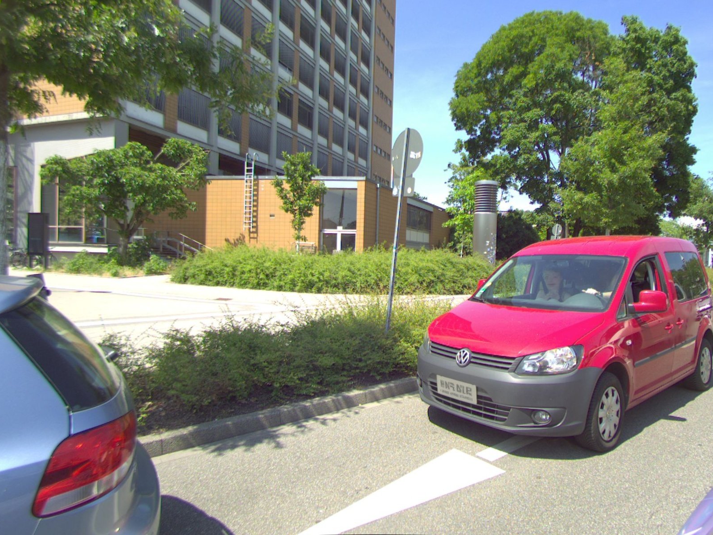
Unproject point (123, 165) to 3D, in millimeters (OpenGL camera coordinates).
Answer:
(-10979, 4650, -21425)

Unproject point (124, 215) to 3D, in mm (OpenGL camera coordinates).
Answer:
(-13180, 2870, -25756)

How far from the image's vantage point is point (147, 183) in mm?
19978

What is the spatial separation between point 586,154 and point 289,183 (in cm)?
1085

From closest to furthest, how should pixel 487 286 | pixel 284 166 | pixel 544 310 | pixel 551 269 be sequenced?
1. pixel 544 310
2. pixel 487 286
3. pixel 551 269
4. pixel 284 166

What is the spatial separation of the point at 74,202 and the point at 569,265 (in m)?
21.4

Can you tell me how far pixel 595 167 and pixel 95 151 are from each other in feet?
67.1

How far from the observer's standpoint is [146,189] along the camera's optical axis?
20387 millimetres

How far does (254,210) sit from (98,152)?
753 centimetres

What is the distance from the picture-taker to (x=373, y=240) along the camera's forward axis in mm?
23816

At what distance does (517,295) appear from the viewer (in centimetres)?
460

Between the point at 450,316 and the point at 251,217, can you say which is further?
the point at 251,217

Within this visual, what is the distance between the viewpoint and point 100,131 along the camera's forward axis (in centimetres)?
463

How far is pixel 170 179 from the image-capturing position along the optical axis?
21.1 meters

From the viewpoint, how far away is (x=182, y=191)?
21.5 meters

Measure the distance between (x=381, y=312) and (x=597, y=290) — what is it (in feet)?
9.37

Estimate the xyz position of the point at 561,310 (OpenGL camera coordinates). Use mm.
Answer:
(1788, -362, -3785)

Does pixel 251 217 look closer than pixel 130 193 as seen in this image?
No

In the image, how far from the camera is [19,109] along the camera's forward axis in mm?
4074

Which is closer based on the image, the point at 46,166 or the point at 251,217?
the point at 46,166

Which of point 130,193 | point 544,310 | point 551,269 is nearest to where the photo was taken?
point 544,310

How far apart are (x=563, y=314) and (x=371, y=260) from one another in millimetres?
11160

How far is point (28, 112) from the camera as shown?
4.27 meters
